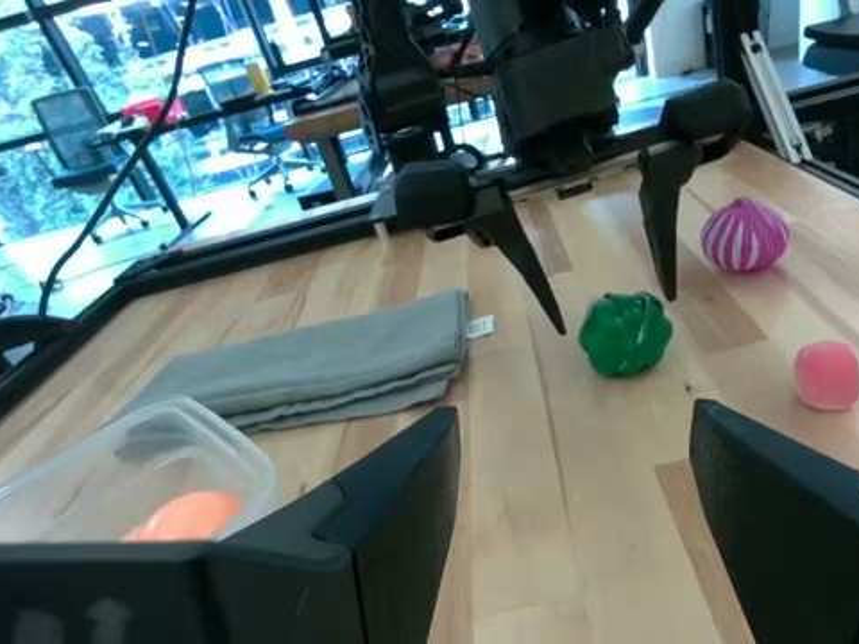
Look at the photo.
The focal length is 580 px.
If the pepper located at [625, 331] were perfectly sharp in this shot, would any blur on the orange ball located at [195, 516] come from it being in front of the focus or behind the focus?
in front of the focus
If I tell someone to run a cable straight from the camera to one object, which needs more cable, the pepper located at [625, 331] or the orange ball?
the pepper
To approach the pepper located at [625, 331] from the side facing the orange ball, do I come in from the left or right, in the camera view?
left
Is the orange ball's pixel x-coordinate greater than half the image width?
no
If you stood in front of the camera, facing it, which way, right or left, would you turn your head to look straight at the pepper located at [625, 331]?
left
